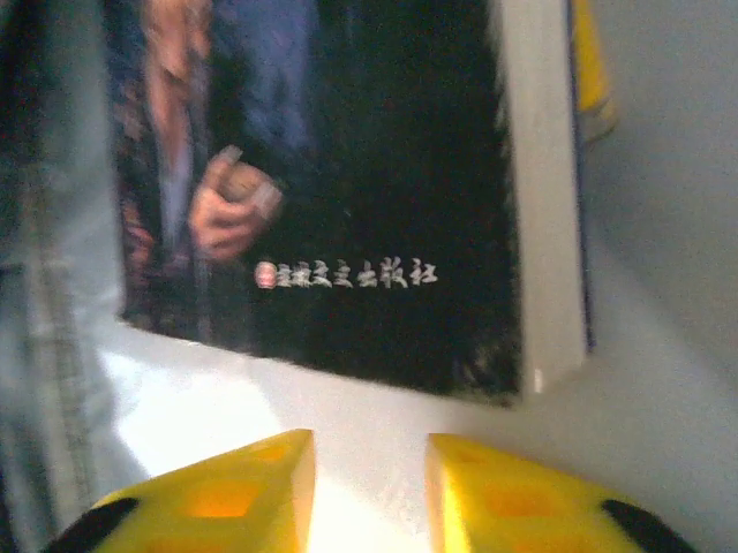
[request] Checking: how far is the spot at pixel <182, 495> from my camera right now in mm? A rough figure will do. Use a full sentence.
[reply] The spot at pixel <182, 495> is at a depth of 66 mm.
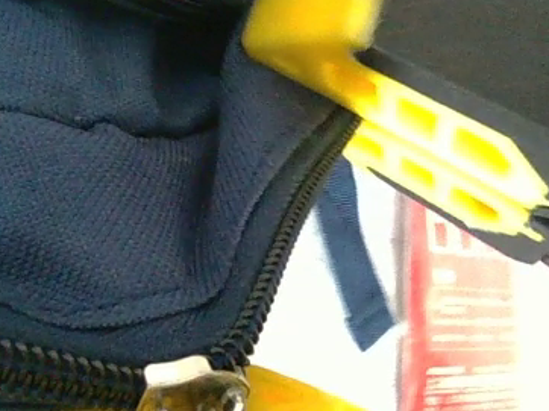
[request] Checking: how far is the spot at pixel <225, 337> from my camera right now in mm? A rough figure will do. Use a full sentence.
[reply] The spot at pixel <225, 337> is at a depth of 74 mm.
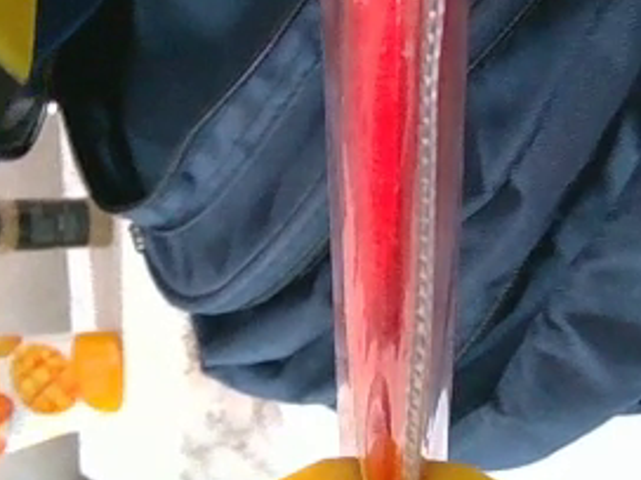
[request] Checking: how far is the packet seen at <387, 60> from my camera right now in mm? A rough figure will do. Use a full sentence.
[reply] The packet seen at <387, 60> is at a depth of 75 mm.
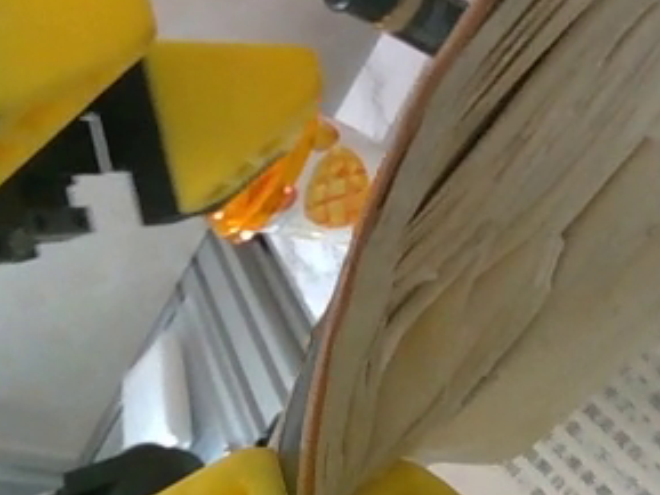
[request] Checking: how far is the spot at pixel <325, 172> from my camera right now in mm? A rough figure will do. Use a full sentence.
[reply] The spot at pixel <325, 172> is at a depth of 490 mm.
